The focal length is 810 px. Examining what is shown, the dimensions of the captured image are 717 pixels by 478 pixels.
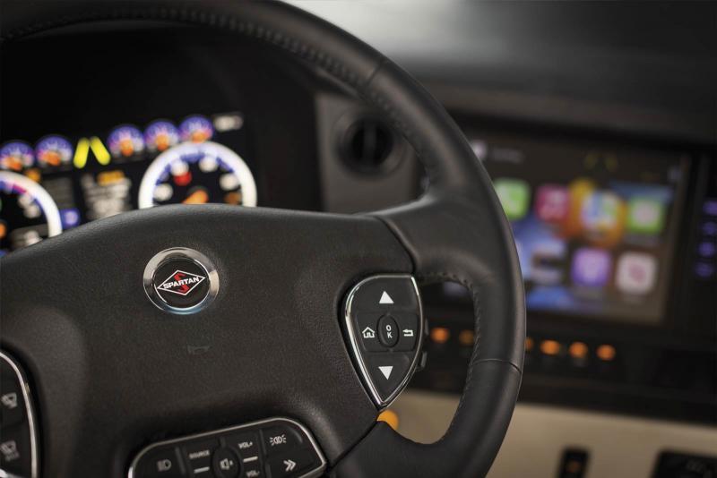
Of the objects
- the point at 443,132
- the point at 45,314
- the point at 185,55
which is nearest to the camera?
the point at 45,314

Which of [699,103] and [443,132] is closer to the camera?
[443,132]

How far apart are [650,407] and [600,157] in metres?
0.40

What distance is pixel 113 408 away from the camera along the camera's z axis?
24.7 inches

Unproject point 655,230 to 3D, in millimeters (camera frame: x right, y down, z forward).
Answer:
(468, -13, 1275)

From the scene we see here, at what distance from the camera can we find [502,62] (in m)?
1.27

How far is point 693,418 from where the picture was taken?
127cm

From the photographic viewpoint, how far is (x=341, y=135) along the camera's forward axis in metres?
1.26

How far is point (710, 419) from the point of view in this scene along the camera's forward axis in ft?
4.16

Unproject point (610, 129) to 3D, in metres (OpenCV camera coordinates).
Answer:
(0.39, -0.17, 1.24)

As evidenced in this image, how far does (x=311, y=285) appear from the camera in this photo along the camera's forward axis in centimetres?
70

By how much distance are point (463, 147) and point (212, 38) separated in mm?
561

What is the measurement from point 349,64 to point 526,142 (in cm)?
59

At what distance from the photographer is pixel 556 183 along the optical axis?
128 centimetres

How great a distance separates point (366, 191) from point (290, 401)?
2.13 feet

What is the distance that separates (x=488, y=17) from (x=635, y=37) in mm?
228

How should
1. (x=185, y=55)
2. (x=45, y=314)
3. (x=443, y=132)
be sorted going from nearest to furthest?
(x=45, y=314)
(x=443, y=132)
(x=185, y=55)

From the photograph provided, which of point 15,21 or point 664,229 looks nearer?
point 15,21

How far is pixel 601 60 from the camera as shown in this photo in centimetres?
129

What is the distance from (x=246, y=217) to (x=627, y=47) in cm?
81

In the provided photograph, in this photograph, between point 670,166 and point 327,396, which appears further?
point 670,166

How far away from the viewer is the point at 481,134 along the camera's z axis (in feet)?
4.21

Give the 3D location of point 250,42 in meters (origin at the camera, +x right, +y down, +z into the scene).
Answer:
(-0.16, -0.29, 1.20)
